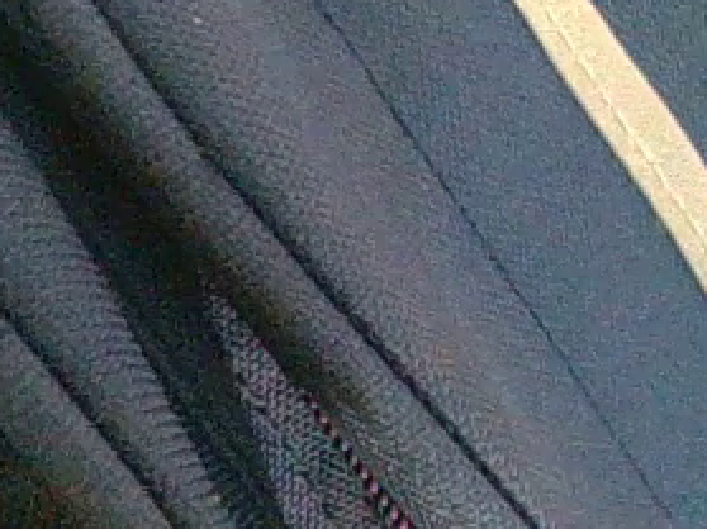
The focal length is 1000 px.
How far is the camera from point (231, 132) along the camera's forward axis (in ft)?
0.253

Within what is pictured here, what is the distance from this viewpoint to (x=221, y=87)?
77 mm

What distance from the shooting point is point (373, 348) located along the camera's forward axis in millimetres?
87

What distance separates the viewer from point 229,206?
7.9 cm

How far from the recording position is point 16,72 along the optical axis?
0.073m

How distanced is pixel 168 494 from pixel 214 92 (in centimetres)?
3.0

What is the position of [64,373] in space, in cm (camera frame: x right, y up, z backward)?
(-2.0, -0.8, -6.7)

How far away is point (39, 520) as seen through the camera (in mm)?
92

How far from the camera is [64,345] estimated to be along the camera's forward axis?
6.7cm

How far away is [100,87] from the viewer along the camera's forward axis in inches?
2.85

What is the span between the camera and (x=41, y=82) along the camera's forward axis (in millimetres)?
74

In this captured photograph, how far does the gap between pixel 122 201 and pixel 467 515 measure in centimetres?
4.1

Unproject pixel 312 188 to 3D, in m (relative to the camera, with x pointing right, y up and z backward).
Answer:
(-0.003, 0.006, -0.082)

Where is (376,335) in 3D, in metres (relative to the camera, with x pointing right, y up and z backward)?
(0.002, -0.006, -0.085)
